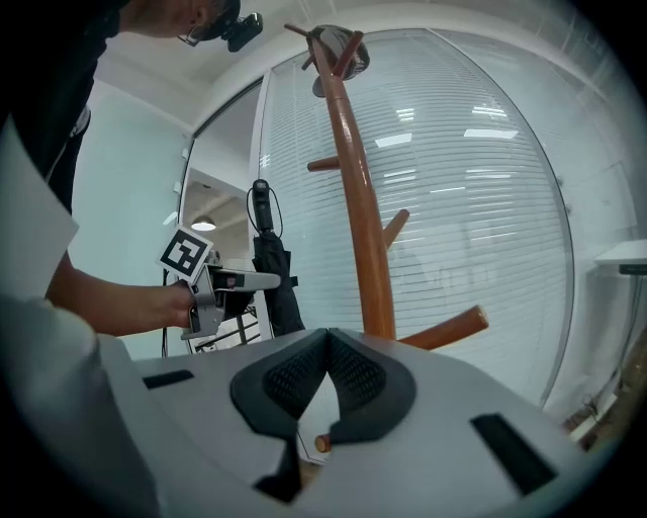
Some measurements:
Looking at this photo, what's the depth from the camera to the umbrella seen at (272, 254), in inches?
Roughly 10.3 in.
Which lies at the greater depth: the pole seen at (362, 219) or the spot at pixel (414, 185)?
It's the spot at pixel (414, 185).
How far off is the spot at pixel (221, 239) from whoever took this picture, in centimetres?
333.2 cm from the camera.
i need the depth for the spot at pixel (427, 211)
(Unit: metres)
0.338 m or so.
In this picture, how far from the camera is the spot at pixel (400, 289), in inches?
Roughly 14.1 in.
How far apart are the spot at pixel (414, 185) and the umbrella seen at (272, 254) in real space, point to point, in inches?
approx 15.1 in
